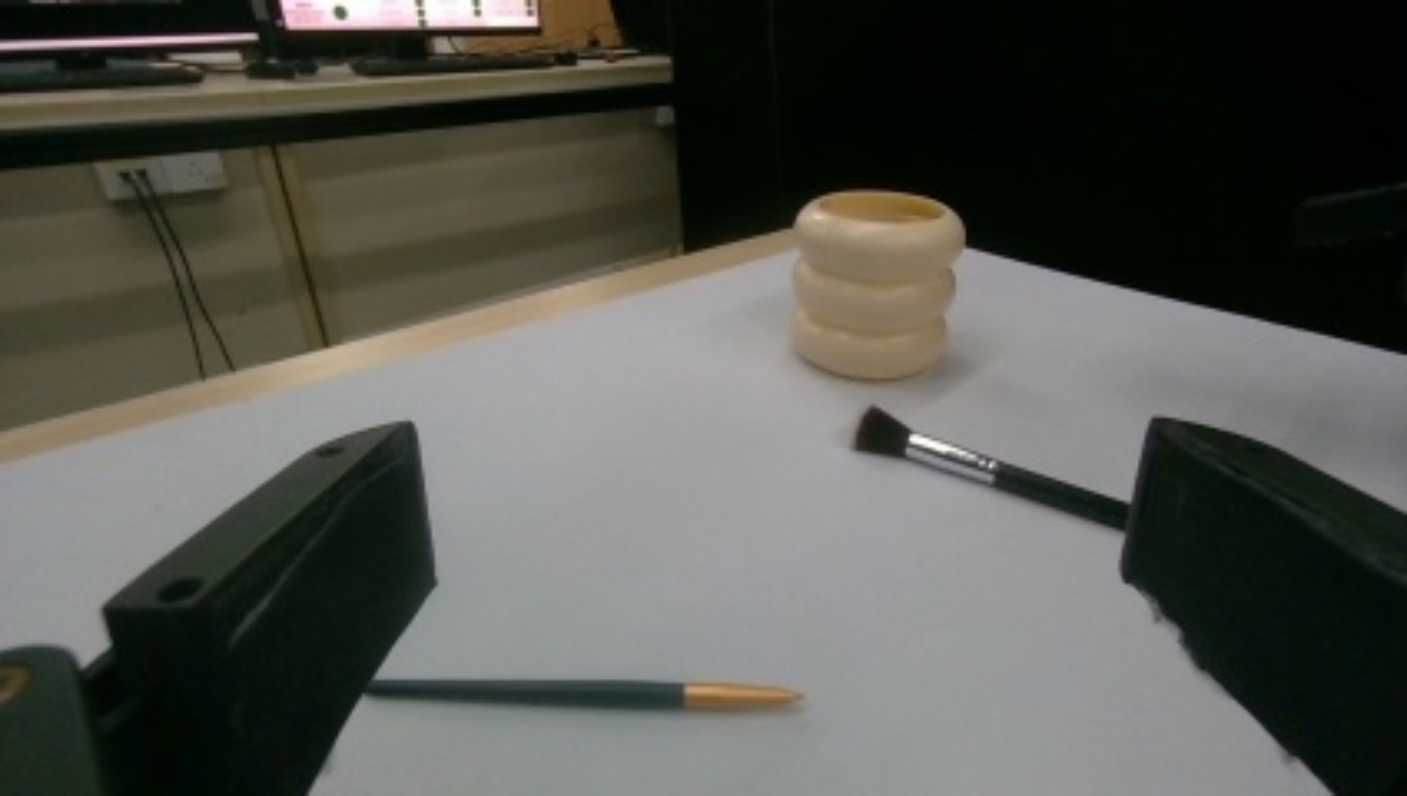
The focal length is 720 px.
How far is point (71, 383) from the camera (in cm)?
124.0
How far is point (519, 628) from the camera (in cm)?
27.1
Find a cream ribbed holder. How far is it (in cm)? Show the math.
Position in the image: (874, 283)
Edges: (796, 282), (955, 287)
Apparent span = √((955 - 796)² + (287 - 282)²) = 159 px
True span ≈ 9.5 cm
Distance from the camera = focal length · true span / apparent span = 720 · 9.5 / 159 = 43.0 cm
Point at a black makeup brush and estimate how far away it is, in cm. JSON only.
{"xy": [990, 469], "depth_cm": 35.0}
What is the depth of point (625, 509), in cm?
33.5
